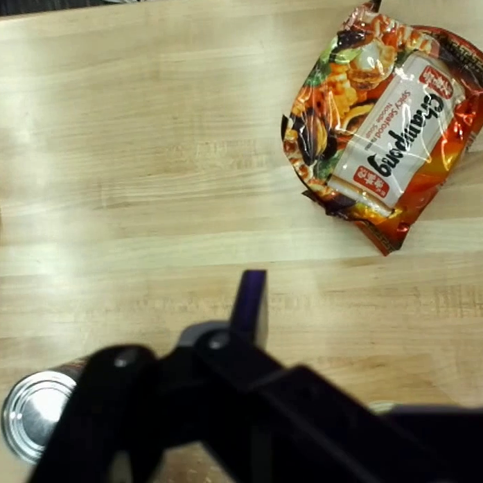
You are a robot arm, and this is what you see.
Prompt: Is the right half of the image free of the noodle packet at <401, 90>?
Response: no

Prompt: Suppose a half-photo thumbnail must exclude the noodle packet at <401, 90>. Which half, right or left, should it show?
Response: left

